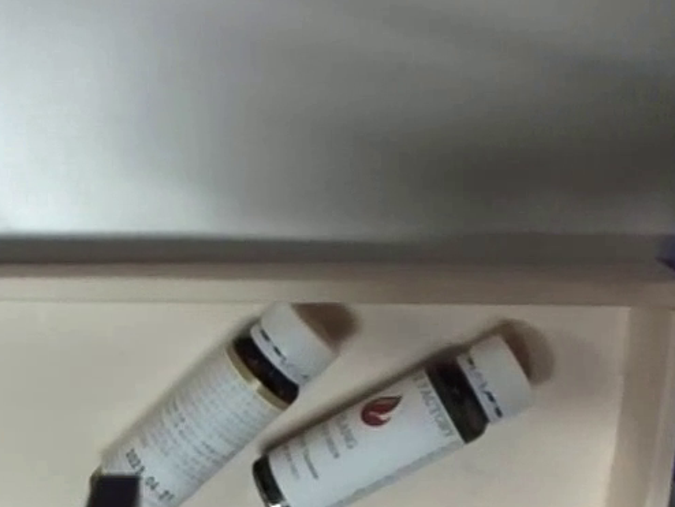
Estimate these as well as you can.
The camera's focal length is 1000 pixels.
Query: For my lab report, what is the width of the bottle at (x=432, y=410)?
Result: about 0.9 inches
Query: Estimate the distance between the camera and the bottle at (x=432, y=410).
Result: about 10.5 inches
Query: Before I go further, how long is the bottle at (x=432, y=410)?
Result: about 3.1 inches
